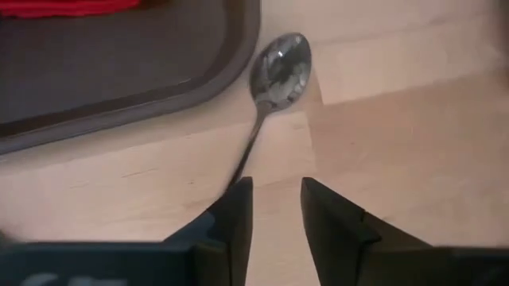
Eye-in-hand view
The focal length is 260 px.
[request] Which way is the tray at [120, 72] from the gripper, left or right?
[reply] Left
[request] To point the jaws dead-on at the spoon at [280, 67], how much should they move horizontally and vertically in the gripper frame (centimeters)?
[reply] Right: 0.7 cm; up: 4.2 cm
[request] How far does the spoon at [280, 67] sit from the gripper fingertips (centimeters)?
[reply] About 10.0 cm
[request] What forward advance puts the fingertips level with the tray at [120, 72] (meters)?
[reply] About 0.086 m
